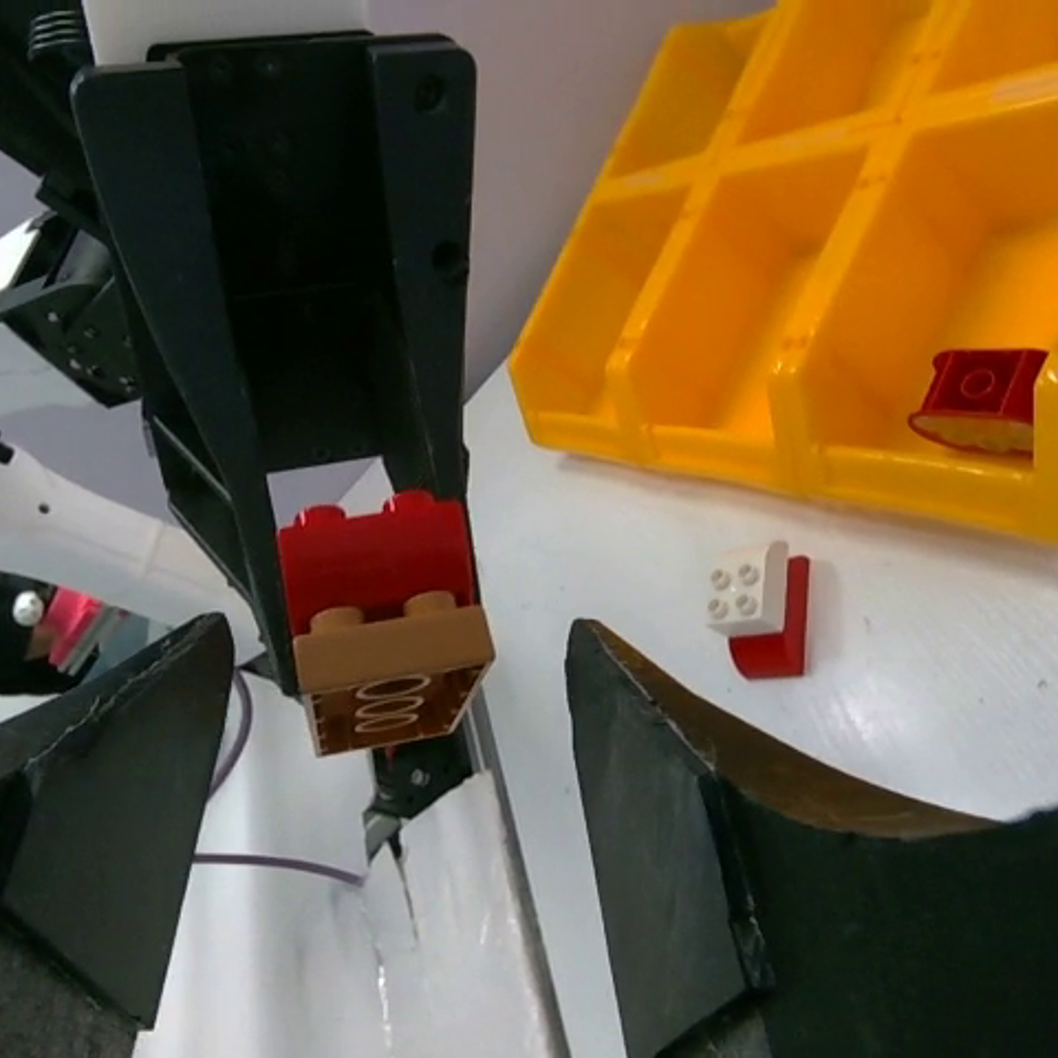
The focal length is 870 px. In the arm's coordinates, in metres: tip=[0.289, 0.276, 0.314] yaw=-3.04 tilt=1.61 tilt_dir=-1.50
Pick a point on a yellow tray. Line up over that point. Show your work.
Yellow tray: at (854, 188)
Spot straight below the gripper: (395, 631)
Gap right in the image ~ 0.081 m
Gap up in the image ~ 0.316 m
Image right, in the arm's axes = (cos(yaw), sin(yaw)) = (cos(-3.04), sin(-3.04)) = (-0.995, -0.101)
Image up, in the arm's axes = (-sin(yaw), cos(yaw)) = (0.101, -0.995)
Move = gap right * image right + gap up * image up = 0.081 * (-0.995, -0.101) + 0.316 * (0.101, -0.995) = (-0.049, -0.323) m
Target = tip + move = (0.289, 0.276) + (-0.049, -0.323) = (0.240, -0.047) m
Distance to move = sqrt((-0.049)**2 + (-0.323)**2) = 0.327 m
Lined up before the move (within 0.02 m)? 0.327 >= 0.02, so no
